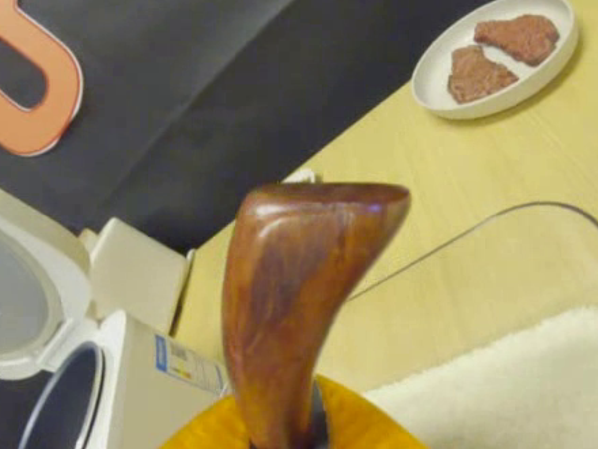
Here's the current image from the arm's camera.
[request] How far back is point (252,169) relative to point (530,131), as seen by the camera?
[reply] About 14.9 inches
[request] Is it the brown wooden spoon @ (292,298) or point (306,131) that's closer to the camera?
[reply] The brown wooden spoon @ (292,298)
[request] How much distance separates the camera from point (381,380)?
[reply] About 11.8 inches
